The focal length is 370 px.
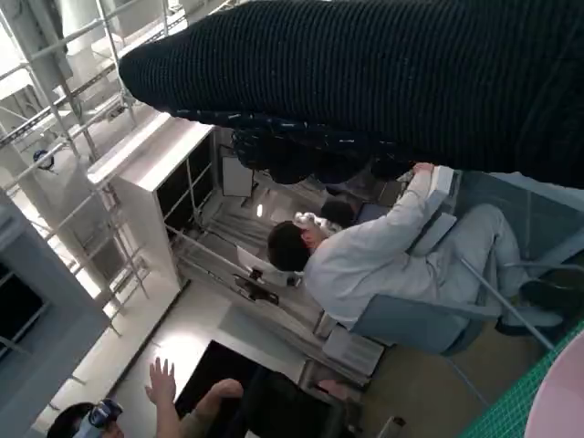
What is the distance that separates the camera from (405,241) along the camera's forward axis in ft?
3.348

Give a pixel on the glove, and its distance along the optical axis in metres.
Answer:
(383, 82), 0.069 metres

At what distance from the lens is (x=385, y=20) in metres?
0.068

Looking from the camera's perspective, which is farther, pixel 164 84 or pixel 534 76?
pixel 164 84

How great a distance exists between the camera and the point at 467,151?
6.9 cm

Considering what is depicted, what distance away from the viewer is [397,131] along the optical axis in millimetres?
72

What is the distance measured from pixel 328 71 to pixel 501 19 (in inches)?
1.18

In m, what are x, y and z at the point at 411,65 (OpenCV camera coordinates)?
(0.022, -0.028, 0.067)

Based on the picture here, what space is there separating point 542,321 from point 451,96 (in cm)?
136.8

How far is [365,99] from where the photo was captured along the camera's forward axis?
71 millimetres

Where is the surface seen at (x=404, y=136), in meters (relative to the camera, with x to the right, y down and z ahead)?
(0.022, -0.016, 0.072)

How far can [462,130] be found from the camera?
0.067 metres

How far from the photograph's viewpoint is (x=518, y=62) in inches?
2.35

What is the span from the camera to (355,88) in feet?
0.233

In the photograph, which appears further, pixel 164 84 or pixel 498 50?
pixel 164 84

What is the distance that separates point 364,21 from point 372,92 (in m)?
0.013
